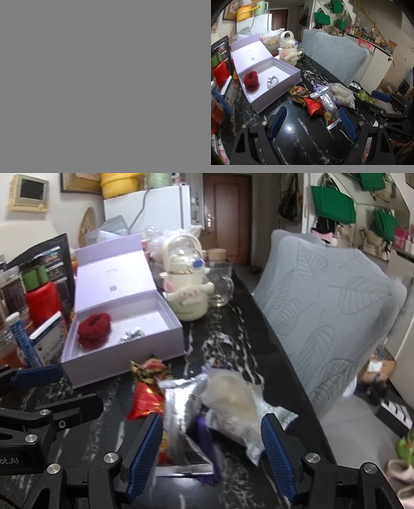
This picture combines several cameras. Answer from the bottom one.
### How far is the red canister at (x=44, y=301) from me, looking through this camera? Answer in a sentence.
The z-distance from the camera to the red canister at (x=44, y=301) is 0.395 metres.

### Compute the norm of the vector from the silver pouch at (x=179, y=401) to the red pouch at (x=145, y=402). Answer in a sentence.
The distance separating the silver pouch at (x=179, y=401) and the red pouch at (x=145, y=402) is roughly 0.047 metres.

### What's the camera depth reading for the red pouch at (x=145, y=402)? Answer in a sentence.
The distance from the camera to the red pouch at (x=145, y=402) comes out to 0.235 metres.

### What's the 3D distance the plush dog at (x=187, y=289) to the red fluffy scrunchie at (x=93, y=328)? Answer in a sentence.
The Euclidean distance from the plush dog at (x=187, y=289) to the red fluffy scrunchie at (x=93, y=328) measures 0.210 metres.

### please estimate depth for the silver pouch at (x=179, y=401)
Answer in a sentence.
The distance between the lens and the silver pouch at (x=179, y=401) is 0.219 metres.

